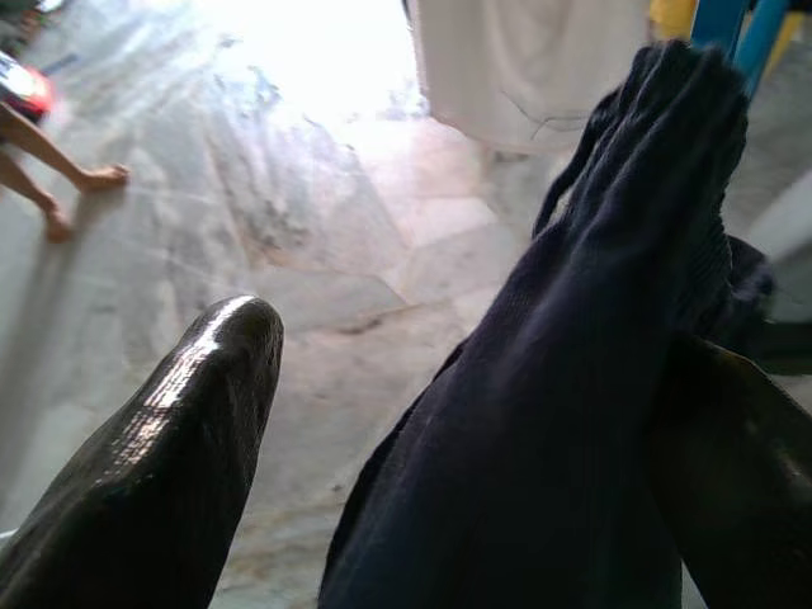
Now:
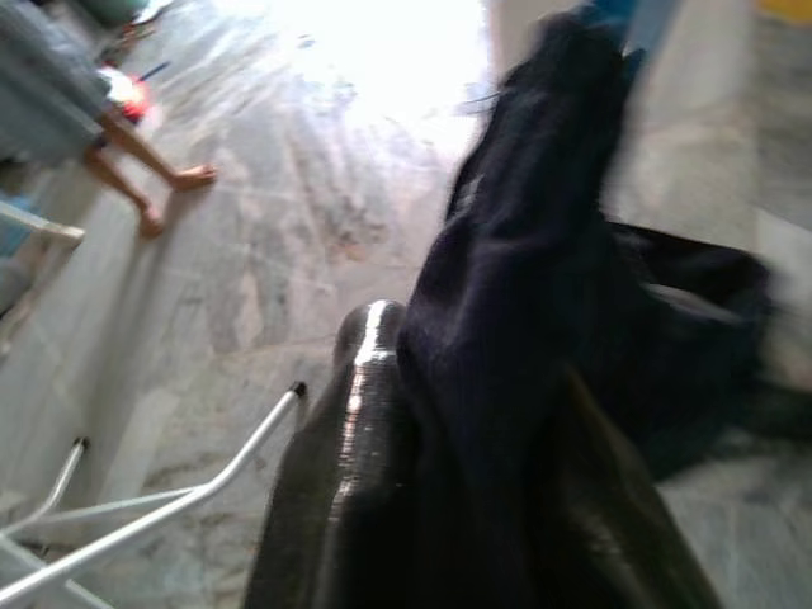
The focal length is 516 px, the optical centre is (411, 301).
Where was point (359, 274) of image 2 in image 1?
[282, 279]
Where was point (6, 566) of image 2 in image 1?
out of view
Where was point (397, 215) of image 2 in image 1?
[320, 219]
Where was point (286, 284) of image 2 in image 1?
[205, 291]
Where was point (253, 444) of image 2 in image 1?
hidden
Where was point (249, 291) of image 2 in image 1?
[166, 298]
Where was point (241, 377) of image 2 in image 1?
hidden
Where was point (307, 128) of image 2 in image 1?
[228, 130]
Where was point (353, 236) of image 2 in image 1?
[275, 241]
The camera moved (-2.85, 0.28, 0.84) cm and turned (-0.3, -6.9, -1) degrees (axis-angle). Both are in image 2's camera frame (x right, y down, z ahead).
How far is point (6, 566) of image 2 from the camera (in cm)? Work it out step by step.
Match in image 1: out of view, so can't triangulate
Depth by eye: about 53.0 cm
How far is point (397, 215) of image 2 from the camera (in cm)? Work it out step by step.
Match in image 1: (320, 219)
Lens distortion: small
Without the rotation = (320, 219) rotated by (0.3, 6.9, 1) degrees = (384, 216)
Parallax in x = 384 - 397 = -13 px
Pixels from centre = 384 - 411 = -27 px
Depth = (focal length * move right - pixels from centre * move ahead) / parallax = (516 * (-2.85) - (-27) * 0.84) / (-13) = (-1470.6 - (-22.68)) / (-13) = -1447.92 / (-13) = 111.4 cm
